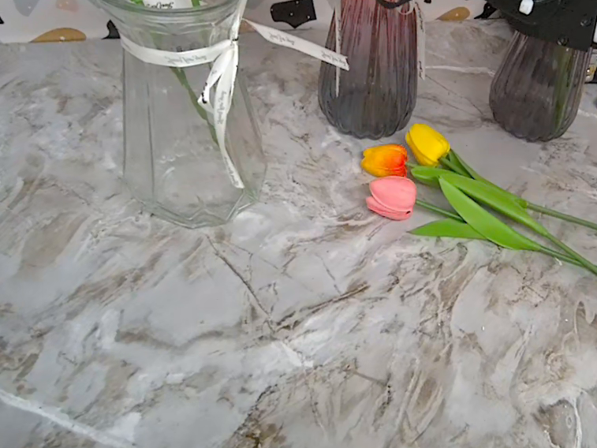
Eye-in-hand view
Distance of pixel 242,296 from the lens? [inches] Just the number.

16.8

Distance of pixel 86,358 from the lens? [inches] Just the number.

15.7

Distance of pixel 528,216 from the lens? [inches] Just the number.

17.9

Distance of pixel 27,1 from the lens? [inches] Just the number.

24.5

Distance of pixel 205,378 from the lens? [inches] Just the number.

15.2

Distance of pixel 38,346 from the lens? [inches] Just the number.

16.0

Compute the depth of pixel 557,274 in camera coordinates. [inches] Just the number.

17.0

